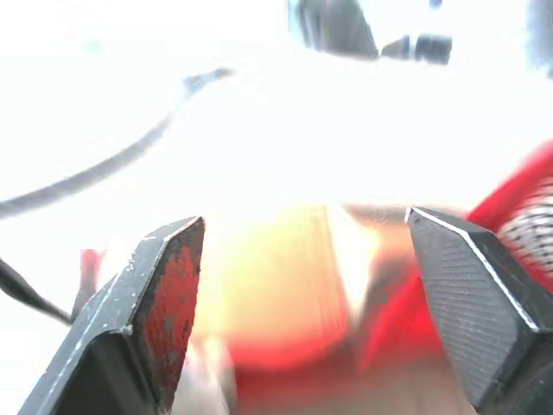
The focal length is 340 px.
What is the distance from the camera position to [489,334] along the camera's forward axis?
0.07 m

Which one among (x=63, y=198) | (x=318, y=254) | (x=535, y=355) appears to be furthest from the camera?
(x=63, y=198)

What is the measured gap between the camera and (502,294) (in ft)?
0.20

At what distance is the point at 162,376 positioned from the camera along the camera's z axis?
67 mm

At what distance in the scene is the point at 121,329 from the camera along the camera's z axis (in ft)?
0.18

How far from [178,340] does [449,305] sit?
0.207ft

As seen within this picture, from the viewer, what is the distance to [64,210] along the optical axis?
25.7 cm

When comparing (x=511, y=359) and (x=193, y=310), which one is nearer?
(x=511, y=359)

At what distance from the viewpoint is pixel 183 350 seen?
0.08 m

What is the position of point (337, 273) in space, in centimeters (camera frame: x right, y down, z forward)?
(3.6, 3.9, 20.1)

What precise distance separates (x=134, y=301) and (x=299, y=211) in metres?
0.20

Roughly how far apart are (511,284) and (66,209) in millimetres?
284

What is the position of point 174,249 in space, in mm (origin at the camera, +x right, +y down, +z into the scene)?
(-23, 9, 76)

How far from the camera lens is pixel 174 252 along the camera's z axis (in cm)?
7.6

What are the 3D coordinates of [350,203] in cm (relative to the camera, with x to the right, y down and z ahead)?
(5.6, -0.3, 26.1)

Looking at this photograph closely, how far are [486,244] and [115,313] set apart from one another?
7.4 centimetres

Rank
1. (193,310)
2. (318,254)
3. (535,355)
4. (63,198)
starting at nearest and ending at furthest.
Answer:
(535,355)
(193,310)
(318,254)
(63,198)

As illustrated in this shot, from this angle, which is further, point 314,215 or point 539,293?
point 314,215

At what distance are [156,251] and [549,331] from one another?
7.2cm

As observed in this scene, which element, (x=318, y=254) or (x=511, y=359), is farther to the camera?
(x=318, y=254)

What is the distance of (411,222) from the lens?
0.340ft

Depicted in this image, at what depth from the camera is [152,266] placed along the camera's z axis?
6.7cm
